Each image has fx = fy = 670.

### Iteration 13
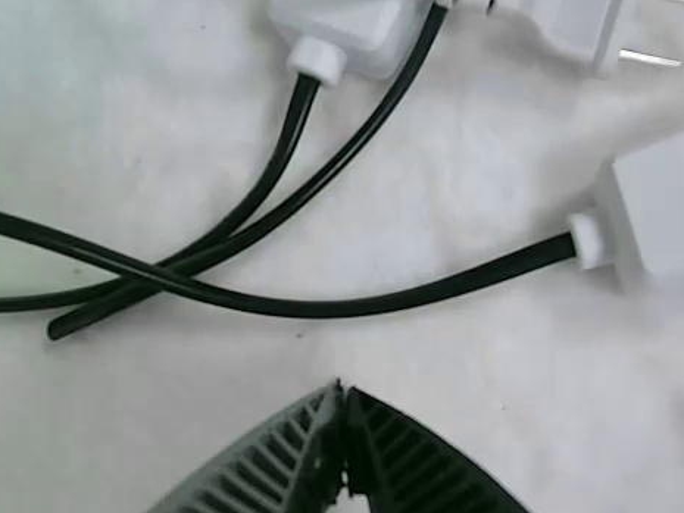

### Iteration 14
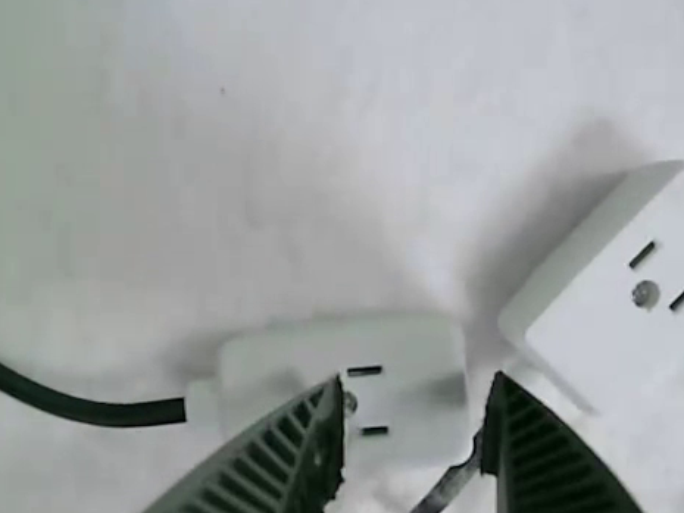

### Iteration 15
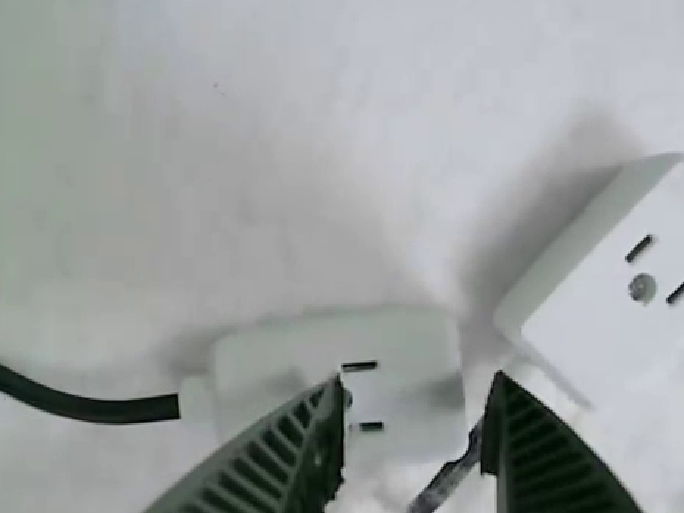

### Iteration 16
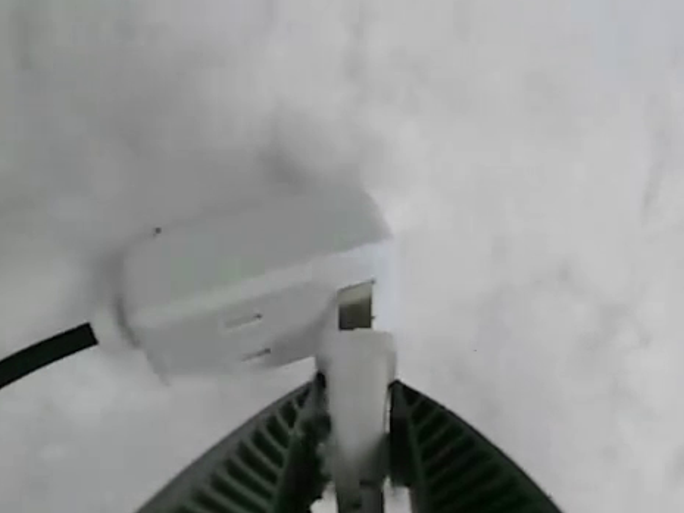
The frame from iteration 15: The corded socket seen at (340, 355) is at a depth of 124 millimeters.
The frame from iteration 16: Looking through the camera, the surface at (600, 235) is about 131 millimeters away.
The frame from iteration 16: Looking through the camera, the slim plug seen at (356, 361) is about 118 millimeters away.
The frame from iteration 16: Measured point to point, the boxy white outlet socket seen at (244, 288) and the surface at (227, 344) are 15 millimeters apart.
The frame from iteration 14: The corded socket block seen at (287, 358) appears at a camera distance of 126 millimeters.
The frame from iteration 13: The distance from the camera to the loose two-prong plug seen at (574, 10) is 136 millimeters.
